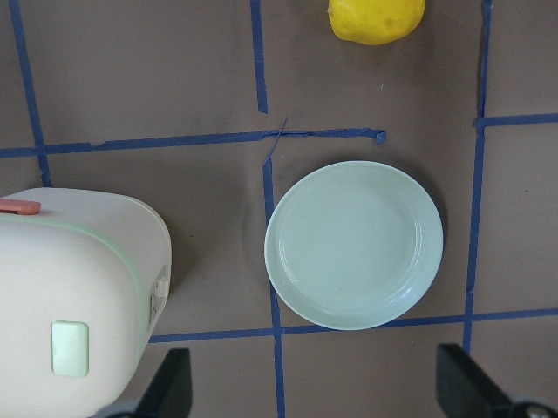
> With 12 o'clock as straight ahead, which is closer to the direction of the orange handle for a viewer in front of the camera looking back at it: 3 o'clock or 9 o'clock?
3 o'clock
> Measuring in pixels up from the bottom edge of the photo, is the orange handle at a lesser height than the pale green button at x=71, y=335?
no
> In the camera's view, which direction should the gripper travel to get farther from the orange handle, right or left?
right
